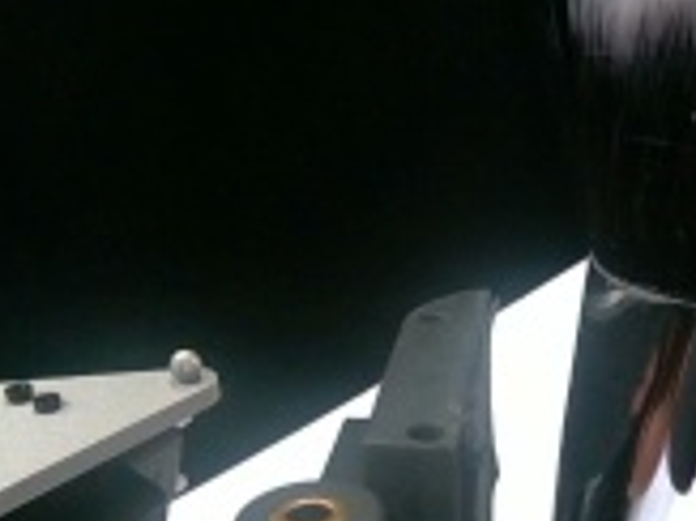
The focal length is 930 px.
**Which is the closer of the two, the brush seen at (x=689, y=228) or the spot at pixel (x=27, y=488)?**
The nearer one is the brush seen at (x=689, y=228).

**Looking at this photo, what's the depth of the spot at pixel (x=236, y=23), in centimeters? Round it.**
It's about 118 cm away.

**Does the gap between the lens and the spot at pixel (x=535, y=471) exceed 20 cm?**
yes

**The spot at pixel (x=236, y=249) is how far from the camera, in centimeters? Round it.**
Looks like 121 cm.

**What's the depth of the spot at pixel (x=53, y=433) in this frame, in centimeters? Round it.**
16 cm.

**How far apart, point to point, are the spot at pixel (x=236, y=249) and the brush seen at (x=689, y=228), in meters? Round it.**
About 1.14 m apart.

